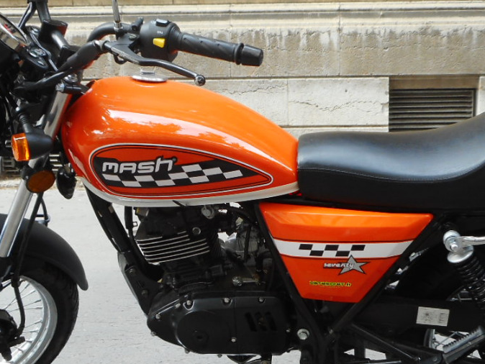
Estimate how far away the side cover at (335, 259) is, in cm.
147.2
